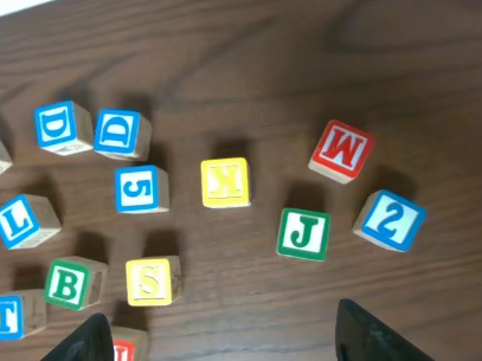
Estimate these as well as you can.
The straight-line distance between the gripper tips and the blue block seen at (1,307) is 0.234 m.
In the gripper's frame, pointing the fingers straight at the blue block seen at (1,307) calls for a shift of 0.151 m left and 0.110 m down.
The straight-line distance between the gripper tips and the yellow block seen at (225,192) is 0.161 m.
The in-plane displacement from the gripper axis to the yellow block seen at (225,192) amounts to 0.007 m right and 0.028 m down.
